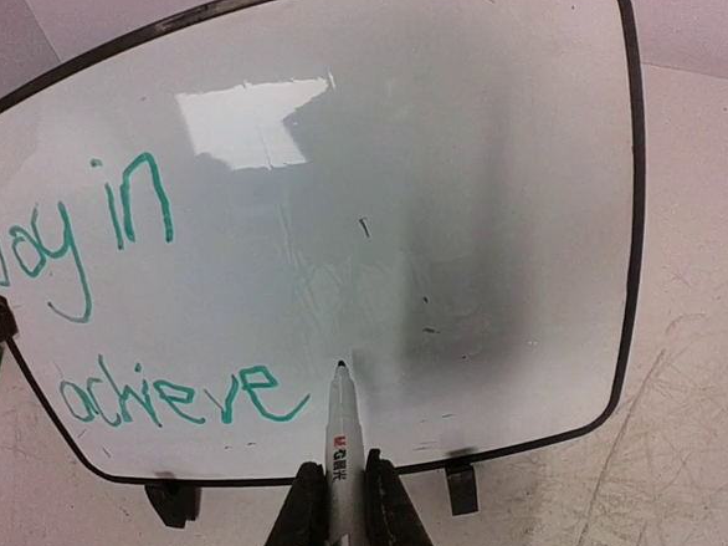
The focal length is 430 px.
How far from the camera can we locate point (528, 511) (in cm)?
19.1

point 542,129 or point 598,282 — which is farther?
point 598,282

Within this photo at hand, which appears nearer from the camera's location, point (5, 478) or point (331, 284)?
point (331, 284)

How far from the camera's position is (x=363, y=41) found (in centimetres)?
12.1

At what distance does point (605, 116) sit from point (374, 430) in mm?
162

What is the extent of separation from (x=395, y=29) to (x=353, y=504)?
13.1 centimetres

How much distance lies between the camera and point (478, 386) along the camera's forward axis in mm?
178

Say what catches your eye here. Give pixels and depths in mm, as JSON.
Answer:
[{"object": "white marker", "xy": [338, 427], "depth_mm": 108}]

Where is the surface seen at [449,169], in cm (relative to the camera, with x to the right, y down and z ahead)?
(2.9, -3.5, 14.0)

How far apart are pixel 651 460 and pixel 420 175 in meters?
0.21

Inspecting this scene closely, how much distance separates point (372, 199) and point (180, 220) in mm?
70

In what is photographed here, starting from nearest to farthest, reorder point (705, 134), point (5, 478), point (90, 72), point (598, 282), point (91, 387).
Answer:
1. point (90, 72)
2. point (598, 282)
3. point (91, 387)
4. point (5, 478)
5. point (705, 134)

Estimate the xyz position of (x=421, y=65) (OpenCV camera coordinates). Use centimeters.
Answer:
(1.9, -6.6, 12.5)

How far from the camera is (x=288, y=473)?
0.20m

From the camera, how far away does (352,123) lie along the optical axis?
13.3cm

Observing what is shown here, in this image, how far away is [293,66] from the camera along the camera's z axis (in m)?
0.12

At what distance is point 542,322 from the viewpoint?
0.17 m

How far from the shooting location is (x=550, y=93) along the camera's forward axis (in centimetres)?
12.8
